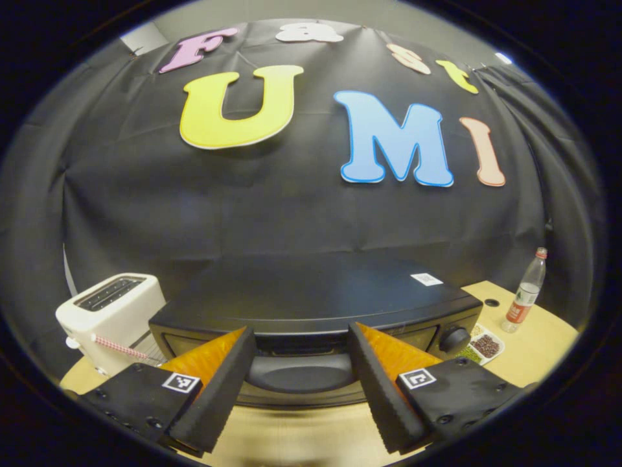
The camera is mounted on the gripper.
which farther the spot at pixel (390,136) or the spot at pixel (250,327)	The spot at pixel (390,136)
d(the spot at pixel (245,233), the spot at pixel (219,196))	0.115 meters
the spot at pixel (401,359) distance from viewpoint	0.085 meters
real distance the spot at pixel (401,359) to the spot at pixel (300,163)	0.455 meters
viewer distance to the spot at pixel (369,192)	0.480 meters
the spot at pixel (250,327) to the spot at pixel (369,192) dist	0.435 meters
